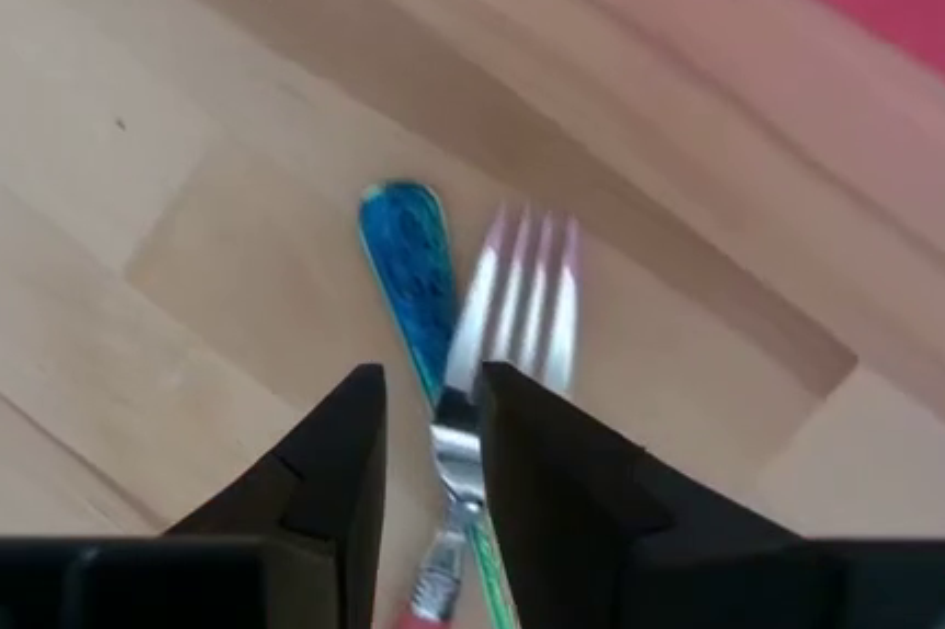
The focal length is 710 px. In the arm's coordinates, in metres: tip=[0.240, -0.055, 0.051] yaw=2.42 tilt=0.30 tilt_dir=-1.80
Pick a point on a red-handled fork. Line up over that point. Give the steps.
Red-handled fork: at (520, 310)
Spot straight below the gripper: (453, 327)
Gap right in the image: about 0.014 m
Gap up in the image: about 0.005 m
Image right, in the arm's axes = (cos(yaw), sin(yaw)) = (cos(2.42), sin(2.42)) = (-0.751, 0.661)
Image up, in the arm's axes = (-sin(yaw), cos(yaw)) = (-0.661, -0.751)
Move = gap right * image right + gap up * image up = 0.014 * (-0.751, 0.661) + 0.005 * (-0.661, -0.751) = (-0.014, 0.005) m
Target = tip + move = (0.240, -0.055) + (-0.014, 0.005) = (0.226, -0.050) m
Distance to move = sqrt((-0.014)^2 + 0.005^2) = 0.015 m
Lined up to begin with (within 0.02 m)? 0.015 < 0.02, so yes
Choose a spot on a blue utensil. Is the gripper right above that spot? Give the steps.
Blue utensil: at (411, 259)
Spot straight below the gripper: (453, 327)
Gap right in the image: about -0.010 m
Gap up in the image: about 0.015 m
Image right, in the arm's axes = (cos(yaw), sin(yaw)) = (cos(2.42), sin(2.42)) = (-0.751, 0.661)
Image up, in the arm's axes = (-sin(yaw), cos(yaw)) = (-0.661, -0.751)
Move = gap right * image right + gap up * image up = -0.010 * (-0.751, 0.661) + 0.015 * (-0.661, -0.751) = (-0.002, -0.018) m
Target = tip + move = (0.240, -0.055) + (-0.002, -0.018) = (0.238, -0.073) m
Distance to move = sqrt((-0.002)^2 + (-0.018)^2) = 0.018 m
Lined up (within 0.02 m)? 0.018 < 0.02, so yes
